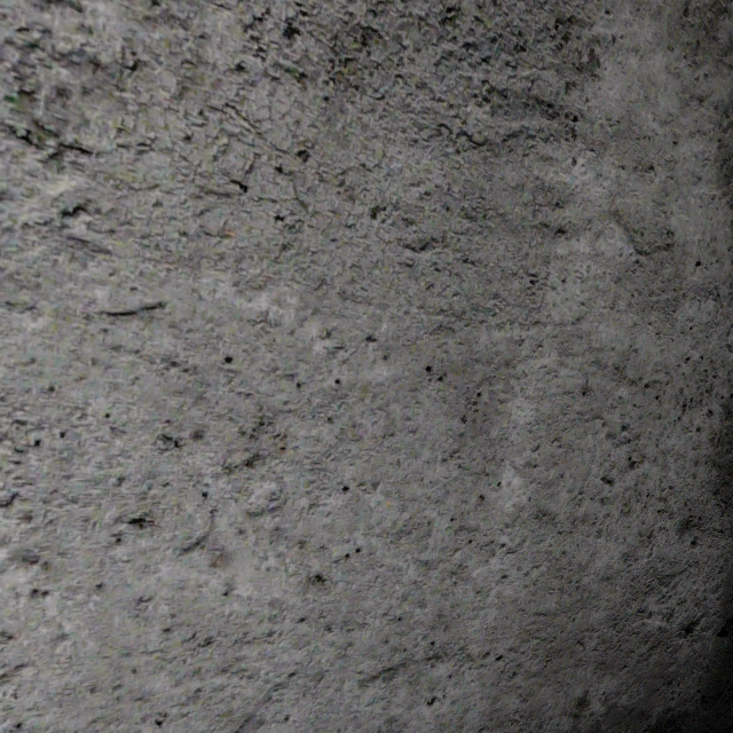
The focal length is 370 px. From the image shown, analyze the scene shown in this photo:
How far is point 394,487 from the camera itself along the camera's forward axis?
4.00ft

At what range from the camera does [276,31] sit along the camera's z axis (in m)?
0.92

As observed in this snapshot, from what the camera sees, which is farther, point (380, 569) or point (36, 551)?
point (380, 569)

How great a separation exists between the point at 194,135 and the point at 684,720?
349cm

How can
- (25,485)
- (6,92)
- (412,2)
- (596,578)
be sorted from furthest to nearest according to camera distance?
(596,578), (412,2), (25,485), (6,92)

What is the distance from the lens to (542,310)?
51.5 inches

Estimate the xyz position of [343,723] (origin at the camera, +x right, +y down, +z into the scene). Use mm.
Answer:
(-82, 1253, 1287)

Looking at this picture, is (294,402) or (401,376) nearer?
(294,402)

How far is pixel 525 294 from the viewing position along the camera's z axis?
4.18ft

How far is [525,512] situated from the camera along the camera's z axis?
4.66ft

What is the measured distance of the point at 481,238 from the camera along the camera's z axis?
1.19m

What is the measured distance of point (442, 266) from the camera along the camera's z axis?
1160mm

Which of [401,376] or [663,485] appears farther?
[663,485]

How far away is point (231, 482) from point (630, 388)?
1.56 m

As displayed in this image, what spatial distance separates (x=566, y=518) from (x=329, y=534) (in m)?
0.99

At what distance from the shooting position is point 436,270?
1155mm

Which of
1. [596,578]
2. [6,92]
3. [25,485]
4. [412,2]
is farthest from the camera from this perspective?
[596,578]

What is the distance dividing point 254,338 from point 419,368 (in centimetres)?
52

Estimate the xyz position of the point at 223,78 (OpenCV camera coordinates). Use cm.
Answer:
(-35, -71, 90)

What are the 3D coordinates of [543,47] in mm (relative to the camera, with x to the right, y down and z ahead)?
(562, -1012, 1163)

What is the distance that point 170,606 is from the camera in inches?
40.9

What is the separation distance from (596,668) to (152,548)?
2.00 metres

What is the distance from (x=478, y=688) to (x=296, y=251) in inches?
70.8
